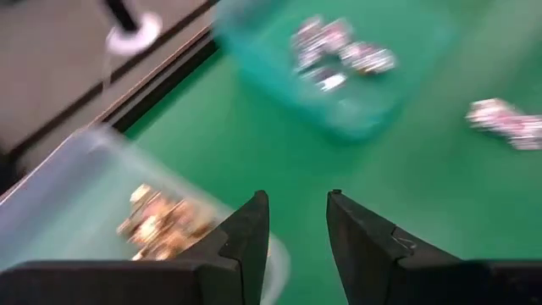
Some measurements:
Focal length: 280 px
Is the surface at column 193, row 51 farther from the camera than the surface at column 75, row 74? True or false? Answer: False.
Quick one: depth of the surface at column 310, row 26? Roughly is fine. Answer: Roughly 30 cm from the viewpoint.
Is the surface at column 477, row 125 nearer the camera than the surface at column 53, row 49 is? True or false? Answer: True.
whats closer to the camera the surface at column 373, row 17 or the surface at column 280, row 233 Answer: It looks like the surface at column 280, row 233 is nearer.
The surface at column 477, row 125 to the surface at column 75, row 74, how far? Roughly is fine. Answer: My estimate is 177 cm.
